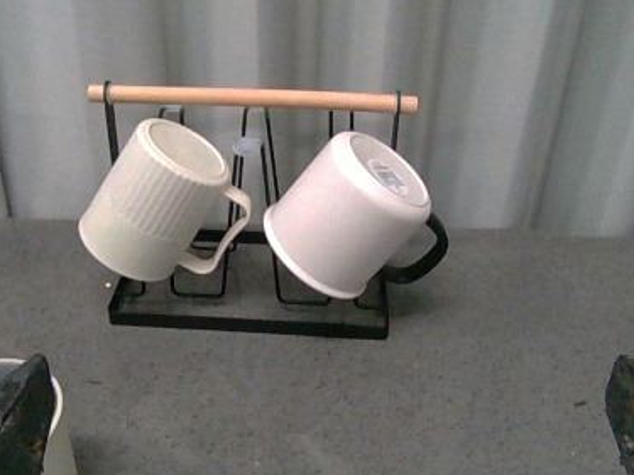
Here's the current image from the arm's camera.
Camera distance of point (x=335, y=266) (centimetres)?
Roughly 46.9 centimeters.

Please report the distance between the lens and point (x=26, y=332). Give it in centimetres.
52.6 centimeters, roughly.

Depth reading at point (x=229, y=34) (centimetres)?
Maybe 59.1 centimeters.

I need to know: is point (x=513, y=303) over 30 centimeters from the camera? (yes/no)
Yes.

Relative to the camera, is point (x=5, y=411) nearer than point (x=381, y=205)? (yes/no)
Yes.

